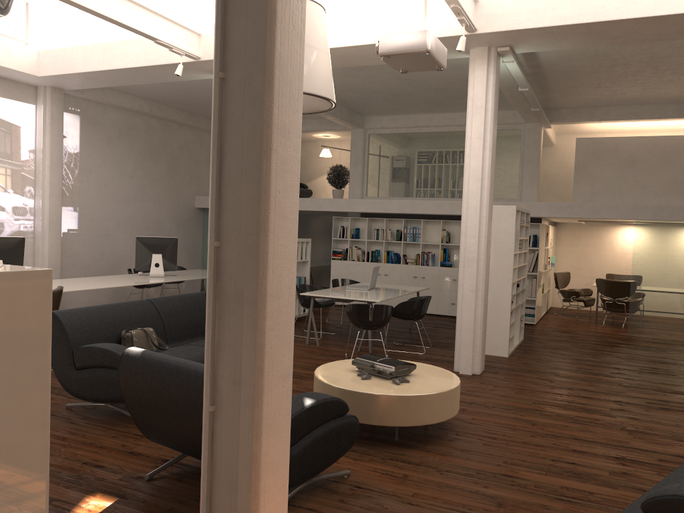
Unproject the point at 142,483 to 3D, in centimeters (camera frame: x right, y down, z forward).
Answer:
(-165, 188, 491)

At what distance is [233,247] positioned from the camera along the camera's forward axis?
3.35m

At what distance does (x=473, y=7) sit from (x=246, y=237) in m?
6.42

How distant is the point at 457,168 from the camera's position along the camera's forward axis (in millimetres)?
15766

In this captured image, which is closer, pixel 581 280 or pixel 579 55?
pixel 579 55

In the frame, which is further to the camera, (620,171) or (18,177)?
(620,171)

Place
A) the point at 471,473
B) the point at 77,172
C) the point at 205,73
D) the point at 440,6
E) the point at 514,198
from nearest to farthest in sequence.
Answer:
the point at 471,473, the point at 440,6, the point at 205,73, the point at 77,172, the point at 514,198

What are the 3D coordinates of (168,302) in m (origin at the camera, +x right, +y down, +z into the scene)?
(-2.40, 0.64, 8.21)

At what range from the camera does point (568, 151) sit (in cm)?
1814

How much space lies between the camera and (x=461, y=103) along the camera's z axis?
47.4 feet

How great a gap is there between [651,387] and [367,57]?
22.2ft

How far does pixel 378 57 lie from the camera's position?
9.68 meters

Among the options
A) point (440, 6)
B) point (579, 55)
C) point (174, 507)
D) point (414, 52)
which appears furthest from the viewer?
point (579, 55)

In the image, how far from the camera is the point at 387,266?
15966 mm

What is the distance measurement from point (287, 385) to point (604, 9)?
6.75 metres

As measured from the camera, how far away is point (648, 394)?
8.42 m

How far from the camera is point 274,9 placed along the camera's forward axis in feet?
10.6

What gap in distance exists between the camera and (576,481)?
209 inches

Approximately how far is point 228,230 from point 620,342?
11.5m

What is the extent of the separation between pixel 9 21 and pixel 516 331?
1221cm

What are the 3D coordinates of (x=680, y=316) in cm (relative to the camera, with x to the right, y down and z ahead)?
(751, 132, 1312)

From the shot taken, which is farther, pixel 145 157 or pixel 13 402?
pixel 145 157

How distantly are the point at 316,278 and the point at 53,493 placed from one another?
17263 millimetres
